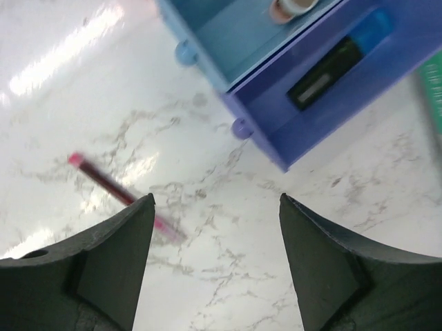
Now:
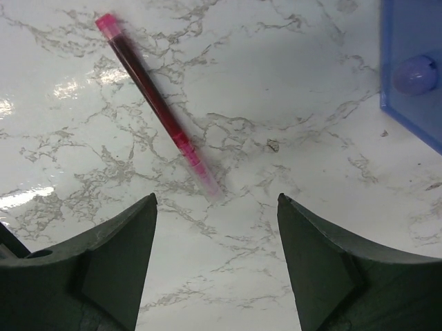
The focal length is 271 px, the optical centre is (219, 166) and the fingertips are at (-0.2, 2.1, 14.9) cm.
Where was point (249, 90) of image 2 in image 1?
[168, 165]
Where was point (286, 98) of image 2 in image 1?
[193, 162]
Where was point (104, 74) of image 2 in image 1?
[81, 186]
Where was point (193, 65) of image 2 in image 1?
[129, 164]
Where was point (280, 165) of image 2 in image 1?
[212, 204]
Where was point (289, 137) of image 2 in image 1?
[208, 184]
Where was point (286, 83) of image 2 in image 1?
[189, 154]
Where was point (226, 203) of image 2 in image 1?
[190, 244]
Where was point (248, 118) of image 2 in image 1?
[176, 182]
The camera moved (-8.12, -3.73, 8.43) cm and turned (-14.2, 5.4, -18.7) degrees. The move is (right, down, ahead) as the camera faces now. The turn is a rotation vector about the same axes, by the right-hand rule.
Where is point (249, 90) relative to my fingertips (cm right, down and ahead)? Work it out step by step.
In image 1: (168, 165)
Lens distortion: small
Corrected for the turn = (168, 165) rotated by (14.2, -5.4, 18.7) degrees = (153, 75)
Disparity in x = 153 - 249 = -96 px
Pixels from centre = 153 - 219 = -66 px
Depth = (focal length * move right - pixels from centre * move ahead) / disparity = (271 * (-8.12) - (-66) * 8.43) / (-96) = (-2200.52 - (-556.38)) / (-96) = -1644.14 / (-96) = 17.1 cm
Right of the camera = (x - centre x) * depth / focal length = (249 - 219) * 17.1 / 271 = 1.9 cm
Down from the camera = (y - centre y) * depth / focal length = (90 - 166) * 17.1 / 271 = -4.8 cm
Offset = (right, down, depth) - fingertips = (1.9, -4.8, 17.1) - (-0.2, 2.1, 14.9) = (2.1, -6.9, 2.2) cm
If I closed now, would that point be between the fingertips? no
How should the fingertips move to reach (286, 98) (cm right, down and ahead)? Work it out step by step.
In image 1: (193, 162)
Lens distortion: small
Corrected for the turn = (193, 162) rotated by (14.2, -5.4, 18.7) degrees = (180, 81)
Disparity in x = 180 - 286 = -106 px
Pixels from centre = 180 - 219 = -39 px
Depth = (focal length * move right - pixels from centre * move ahead) / disparity = (271 * (-8.12) - (-39) * 8.43) / (-106) = (-2200.52 - (-328.77)) / (-106) = -1871.75 / (-106) = 17.7 cm
Right of the camera = (x - centre x) * depth / focal length = (286 - 219) * 17.7 / 271 = 4.4 cm
Down from the camera = (y - centre y) * depth / focal length = (98 - 166) * 17.7 / 271 = -4.4 cm
Offset = (right, down, depth) - fingertips = (4.4, -4.4, 17.7) - (-0.2, 2.1, 14.9) = (4.6, -6.5, 2.8) cm
If I closed now, would that point be between the fingertips? no
